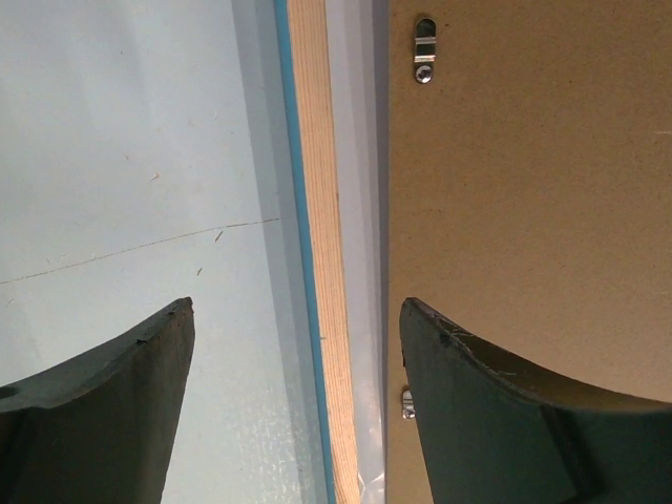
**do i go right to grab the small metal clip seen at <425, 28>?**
yes

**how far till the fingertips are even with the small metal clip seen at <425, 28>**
~101 mm

